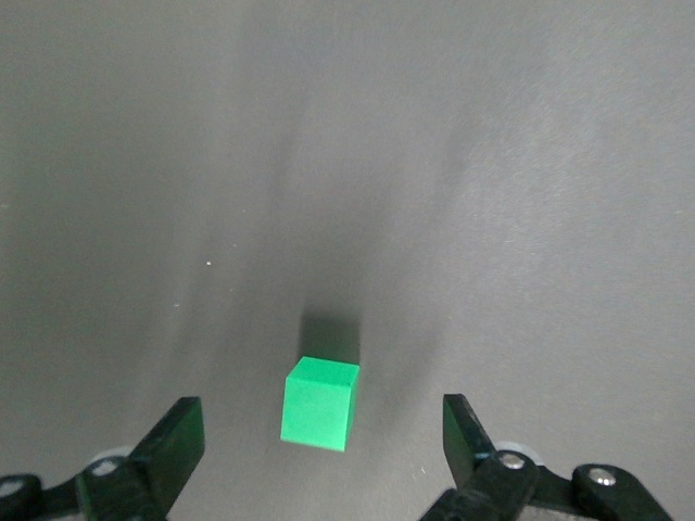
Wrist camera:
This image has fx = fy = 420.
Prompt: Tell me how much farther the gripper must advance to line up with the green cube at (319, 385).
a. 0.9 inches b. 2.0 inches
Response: b

